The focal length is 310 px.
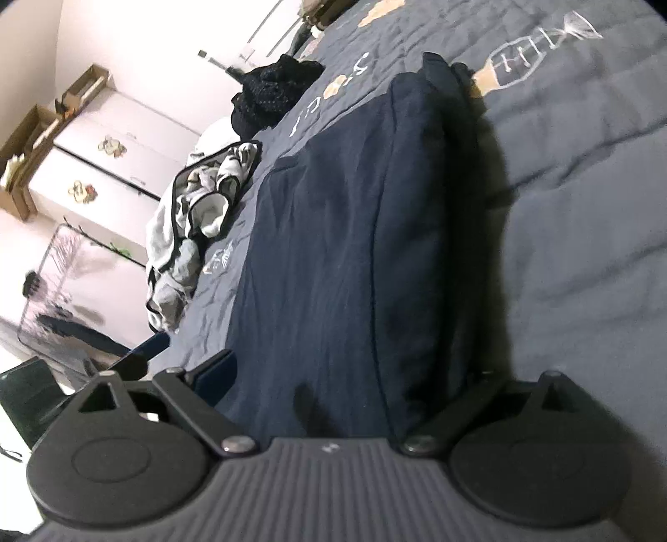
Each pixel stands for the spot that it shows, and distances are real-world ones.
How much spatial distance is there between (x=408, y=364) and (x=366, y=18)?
2.871 ft

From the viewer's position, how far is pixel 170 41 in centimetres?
142.2

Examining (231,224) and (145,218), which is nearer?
(231,224)

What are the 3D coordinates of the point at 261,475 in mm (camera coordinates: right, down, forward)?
(-13, 36, 48)

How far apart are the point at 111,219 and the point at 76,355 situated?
1.002 m

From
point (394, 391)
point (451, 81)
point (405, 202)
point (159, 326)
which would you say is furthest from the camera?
point (159, 326)

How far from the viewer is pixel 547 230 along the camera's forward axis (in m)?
0.103

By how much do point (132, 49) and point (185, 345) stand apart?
7.614 feet

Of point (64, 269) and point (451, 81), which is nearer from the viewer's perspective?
point (451, 81)

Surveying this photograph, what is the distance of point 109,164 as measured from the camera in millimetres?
1716

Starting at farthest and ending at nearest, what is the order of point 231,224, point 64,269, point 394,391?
point 64,269 > point 231,224 > point 394,391

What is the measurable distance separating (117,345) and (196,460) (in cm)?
226.9

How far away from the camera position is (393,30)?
0.373 m

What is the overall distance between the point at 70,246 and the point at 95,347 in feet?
2.634

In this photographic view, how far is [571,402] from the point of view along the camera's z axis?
6.7 centimetres

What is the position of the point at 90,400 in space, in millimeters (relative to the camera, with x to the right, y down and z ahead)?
(-66, 33, 61)

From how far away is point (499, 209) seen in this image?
12.7 centimetres

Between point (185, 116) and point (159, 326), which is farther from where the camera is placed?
point (185, 116)

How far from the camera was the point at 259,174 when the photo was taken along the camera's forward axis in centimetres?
57.1

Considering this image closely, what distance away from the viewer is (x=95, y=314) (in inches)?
71.93

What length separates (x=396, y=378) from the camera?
0.095m

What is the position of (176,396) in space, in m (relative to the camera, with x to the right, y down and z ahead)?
(-0.043, 0.032, 0.074)

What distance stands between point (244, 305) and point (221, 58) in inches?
82.88
